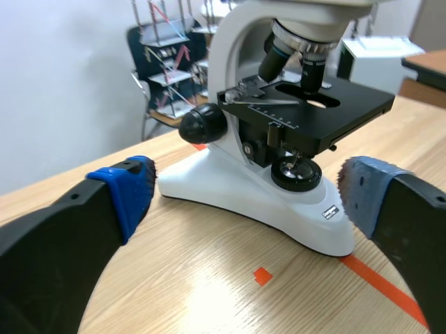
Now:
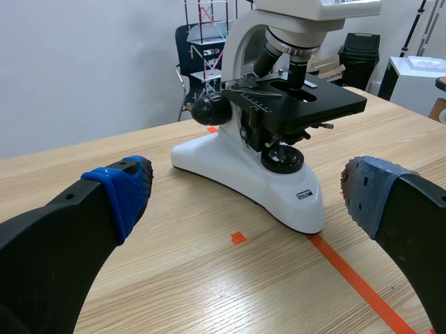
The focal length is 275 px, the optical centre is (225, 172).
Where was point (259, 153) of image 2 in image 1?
[267, 169]
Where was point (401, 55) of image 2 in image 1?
[352, 37]
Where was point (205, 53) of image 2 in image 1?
[162, 54]
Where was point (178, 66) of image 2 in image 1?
[134, 72]
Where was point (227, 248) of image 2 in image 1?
[253, 291]
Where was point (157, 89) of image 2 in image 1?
[115, 99]
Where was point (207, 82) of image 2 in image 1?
[169, 86]
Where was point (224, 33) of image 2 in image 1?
[181, 32]
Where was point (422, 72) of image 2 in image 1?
[378, 51]
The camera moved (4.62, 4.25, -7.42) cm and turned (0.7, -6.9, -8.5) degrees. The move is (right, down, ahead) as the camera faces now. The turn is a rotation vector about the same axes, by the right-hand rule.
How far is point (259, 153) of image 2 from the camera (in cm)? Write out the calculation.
Same point in image 1: (267, 169)
Lens distortion: small
Without the rotation = (267, 169) rotated by (-0.7, 6.9, 8.5) degrees = (301, 181)
Shift in x = 301 − 259 = 42 px
Pixels from centre = 301 − 225 = 76 px
Depth = (focal length × move right − pixels from centre × move ahead) / shift = (275 × 4.62 − 76 × (-7.42)) / 42 = (1270.5 − (-563.92)) / 42 = 1834.42 / 42 = 43.7 cm
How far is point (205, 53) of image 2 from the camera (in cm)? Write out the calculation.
Same point in image 1: (162, 54)
Lens distortion: small
Without the rotation = (162, 54) rotated by (-0.7, 6.9, 8.5) degrees = (214, 54)
Shift in x = 214 − 205 = 9 px, too small to triangulate
Estimated depth ≈ 136.2 cm
